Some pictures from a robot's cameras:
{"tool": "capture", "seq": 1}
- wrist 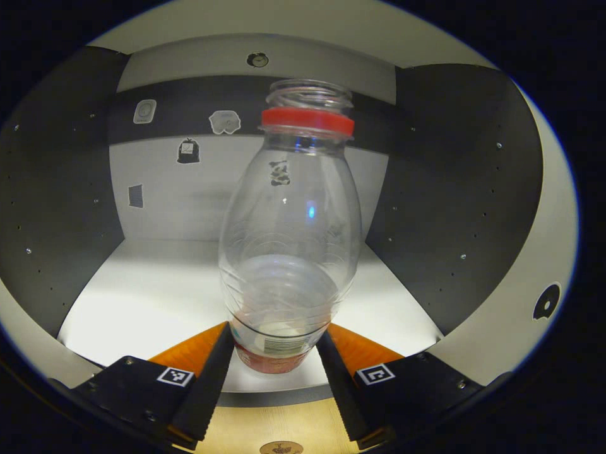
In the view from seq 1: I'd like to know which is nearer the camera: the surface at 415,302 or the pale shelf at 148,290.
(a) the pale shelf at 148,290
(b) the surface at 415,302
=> a
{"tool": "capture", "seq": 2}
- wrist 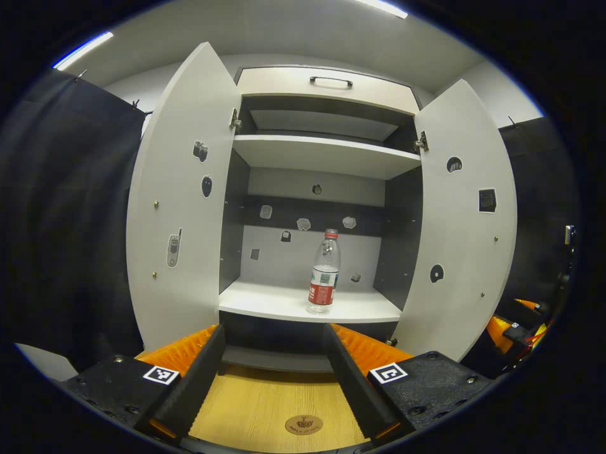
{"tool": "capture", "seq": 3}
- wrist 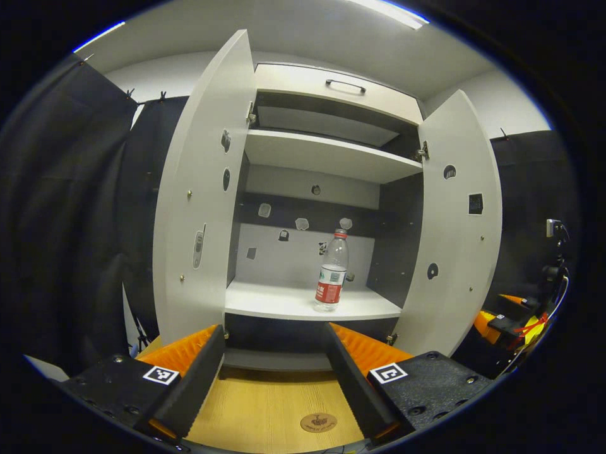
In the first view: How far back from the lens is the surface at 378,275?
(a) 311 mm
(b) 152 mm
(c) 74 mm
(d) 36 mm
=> a
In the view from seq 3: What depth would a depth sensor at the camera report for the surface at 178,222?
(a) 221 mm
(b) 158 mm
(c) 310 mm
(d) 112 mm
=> b
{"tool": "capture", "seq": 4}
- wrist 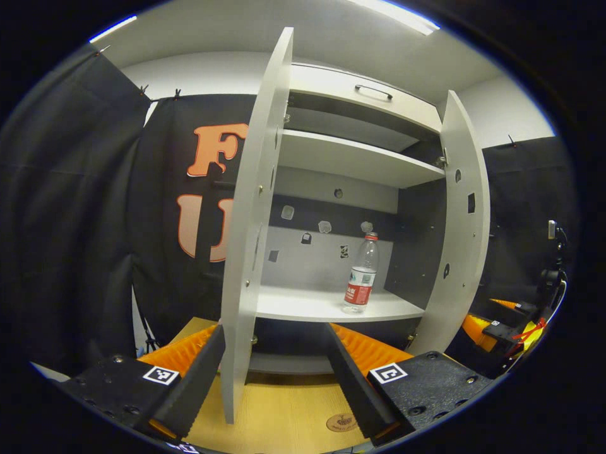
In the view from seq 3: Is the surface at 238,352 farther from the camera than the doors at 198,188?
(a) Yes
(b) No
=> a
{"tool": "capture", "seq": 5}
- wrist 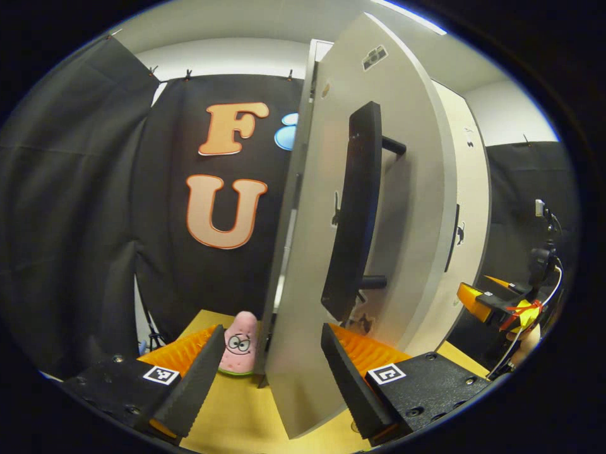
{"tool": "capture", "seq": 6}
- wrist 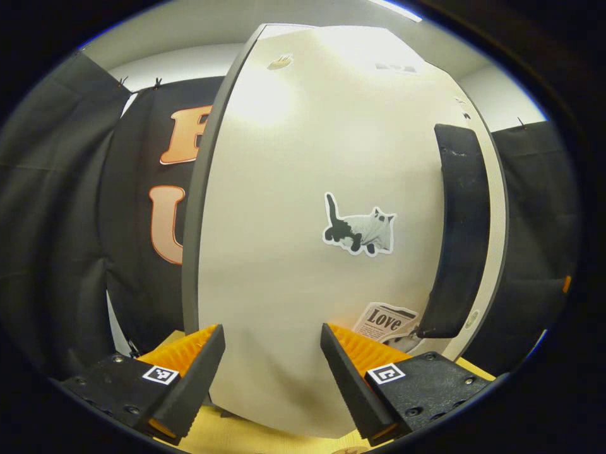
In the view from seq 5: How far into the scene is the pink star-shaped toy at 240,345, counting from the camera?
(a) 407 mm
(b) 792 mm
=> a
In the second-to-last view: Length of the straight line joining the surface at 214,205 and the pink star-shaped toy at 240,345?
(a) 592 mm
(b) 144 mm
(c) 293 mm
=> a
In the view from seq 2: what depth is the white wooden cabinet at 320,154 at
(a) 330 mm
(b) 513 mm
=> b
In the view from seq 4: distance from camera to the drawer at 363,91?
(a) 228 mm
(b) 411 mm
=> b
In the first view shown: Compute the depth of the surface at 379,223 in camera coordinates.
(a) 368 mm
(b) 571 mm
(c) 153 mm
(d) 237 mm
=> a
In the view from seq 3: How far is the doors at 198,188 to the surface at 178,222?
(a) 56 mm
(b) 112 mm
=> a
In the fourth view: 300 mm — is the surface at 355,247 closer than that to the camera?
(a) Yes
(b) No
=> b
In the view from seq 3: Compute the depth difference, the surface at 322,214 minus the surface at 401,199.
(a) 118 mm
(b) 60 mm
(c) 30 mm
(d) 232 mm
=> a
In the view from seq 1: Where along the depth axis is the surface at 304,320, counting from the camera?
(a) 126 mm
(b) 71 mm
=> b
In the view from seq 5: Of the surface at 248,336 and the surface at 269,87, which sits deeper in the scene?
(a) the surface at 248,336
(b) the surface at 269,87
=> b
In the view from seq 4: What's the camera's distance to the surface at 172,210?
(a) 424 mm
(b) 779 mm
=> b
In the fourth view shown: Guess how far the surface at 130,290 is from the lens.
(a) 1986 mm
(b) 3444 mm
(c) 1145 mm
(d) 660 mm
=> d
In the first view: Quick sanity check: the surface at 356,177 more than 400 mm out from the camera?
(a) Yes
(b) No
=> b
